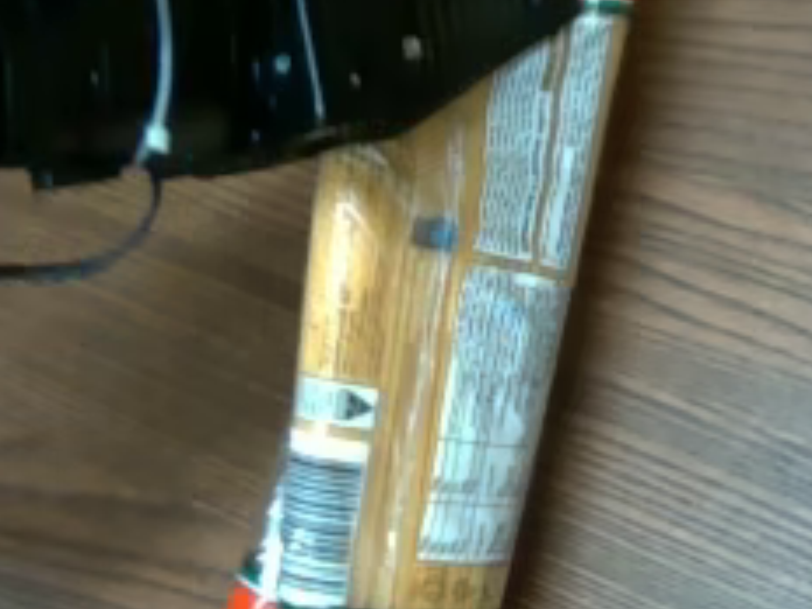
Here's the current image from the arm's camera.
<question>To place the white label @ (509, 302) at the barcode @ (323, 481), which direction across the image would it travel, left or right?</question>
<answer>left</answer>
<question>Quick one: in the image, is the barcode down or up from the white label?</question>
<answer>down</answer>
